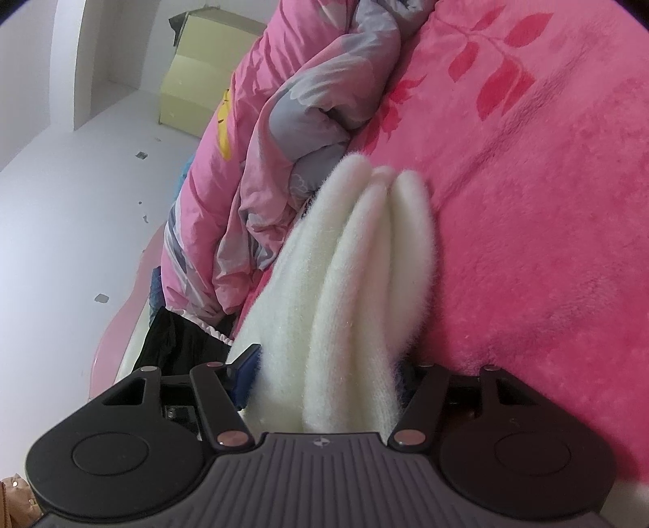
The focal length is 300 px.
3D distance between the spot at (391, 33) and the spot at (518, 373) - 440 millimetres.
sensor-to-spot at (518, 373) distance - 79 millimetres.
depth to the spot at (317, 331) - 104 millimetres.
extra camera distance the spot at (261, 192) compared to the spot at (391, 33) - 201 millimetres.
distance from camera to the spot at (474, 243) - 125 millimetres.
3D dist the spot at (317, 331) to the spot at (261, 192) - 456 millimetres.
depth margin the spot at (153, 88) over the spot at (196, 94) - 307 millimetres.
